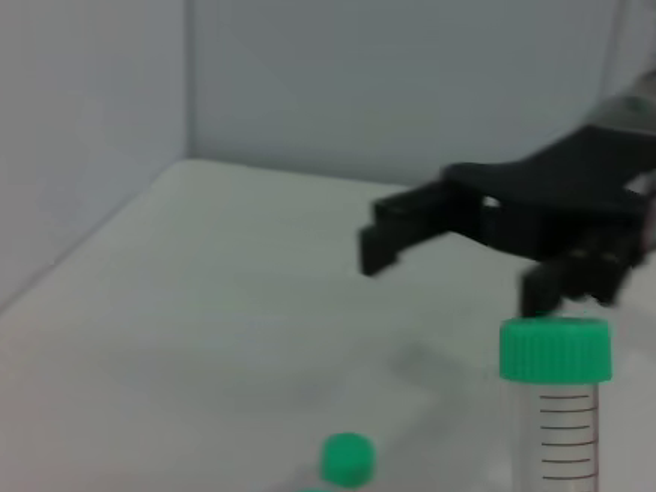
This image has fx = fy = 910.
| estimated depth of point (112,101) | 74 cm |
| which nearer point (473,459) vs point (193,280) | Point (473,459) |
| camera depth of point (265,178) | 87 cm |
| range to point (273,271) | 71 cm |
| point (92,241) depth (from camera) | 73 cm |
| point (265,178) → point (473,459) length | 42 cm |
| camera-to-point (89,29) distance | 68 cm |
